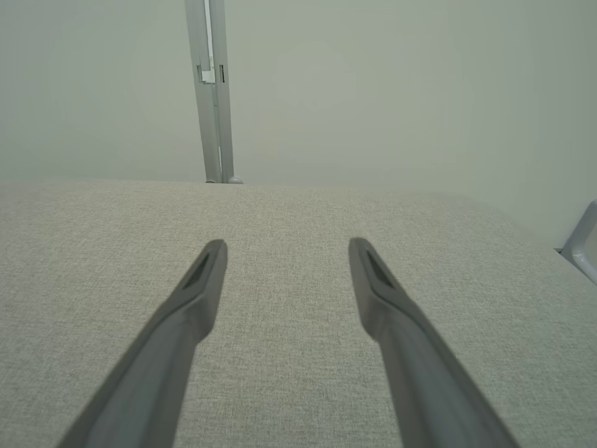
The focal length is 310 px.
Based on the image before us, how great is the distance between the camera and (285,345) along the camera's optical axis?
214mm

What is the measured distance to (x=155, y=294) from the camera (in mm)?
237

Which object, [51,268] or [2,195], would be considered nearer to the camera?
[51,268]

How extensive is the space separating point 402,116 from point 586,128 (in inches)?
16.09

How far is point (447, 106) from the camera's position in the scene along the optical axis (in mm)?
658

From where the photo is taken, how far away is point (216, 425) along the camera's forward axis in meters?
0.169

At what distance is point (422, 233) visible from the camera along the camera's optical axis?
355 mm

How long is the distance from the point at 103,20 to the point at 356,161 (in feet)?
1.952

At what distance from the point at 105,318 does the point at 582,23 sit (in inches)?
35.30

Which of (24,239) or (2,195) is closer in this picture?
(24,239)

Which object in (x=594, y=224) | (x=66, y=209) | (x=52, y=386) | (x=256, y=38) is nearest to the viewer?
(x=52, y=386)

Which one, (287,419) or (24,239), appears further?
(24,239)

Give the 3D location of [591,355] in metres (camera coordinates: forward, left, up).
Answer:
(0.238, -0.223, -0.100)

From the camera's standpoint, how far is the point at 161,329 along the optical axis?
72mm

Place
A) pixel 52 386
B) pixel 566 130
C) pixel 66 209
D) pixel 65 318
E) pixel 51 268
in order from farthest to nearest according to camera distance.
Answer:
1. pixel 566 130
2. pixel 66 209
3. pixel 51 268
4. pixel 65 318
5. pixel 52 386

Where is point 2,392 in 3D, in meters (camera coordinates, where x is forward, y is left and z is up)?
(0.165, 0.179, -0.102)

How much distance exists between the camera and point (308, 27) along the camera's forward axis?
1.921 feet

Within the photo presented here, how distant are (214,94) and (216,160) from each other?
0.465 feet

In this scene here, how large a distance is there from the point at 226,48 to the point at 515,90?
0.597 meters

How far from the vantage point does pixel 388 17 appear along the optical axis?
580 millimetres

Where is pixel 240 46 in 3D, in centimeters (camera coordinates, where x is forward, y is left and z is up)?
(59.9, 11.6, 35.6)

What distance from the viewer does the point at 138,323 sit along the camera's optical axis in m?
0.214

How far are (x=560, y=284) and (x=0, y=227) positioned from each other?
578 mm
